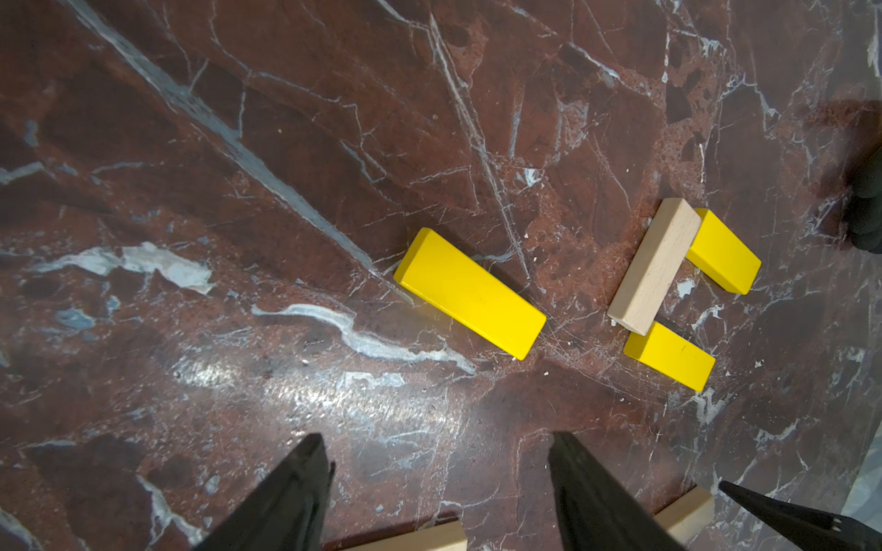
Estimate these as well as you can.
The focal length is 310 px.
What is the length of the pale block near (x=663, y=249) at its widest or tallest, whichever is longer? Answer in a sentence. In the real world, the longest dimension of the pale block near (x=663, y=249) is about 92 mm.
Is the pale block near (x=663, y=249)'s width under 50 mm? Yes
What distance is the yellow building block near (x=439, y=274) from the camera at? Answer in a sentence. The yellow building block near (x=439, y=274) is at a depth of 157 mm.
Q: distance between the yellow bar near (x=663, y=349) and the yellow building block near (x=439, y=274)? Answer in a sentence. The real-world distance between the yellow bar near (x=663, y=349) and the yellow building block near (x=439, y=274) is approximately 191 mm.
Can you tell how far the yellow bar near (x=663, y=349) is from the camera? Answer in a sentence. The distance between the camera and the yellow bar near (x=663, y=349) comes out to 232 mm.
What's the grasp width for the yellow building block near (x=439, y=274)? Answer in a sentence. Width-wise, the yellow building block near (x=439, y=274) comes in at 29 mm.
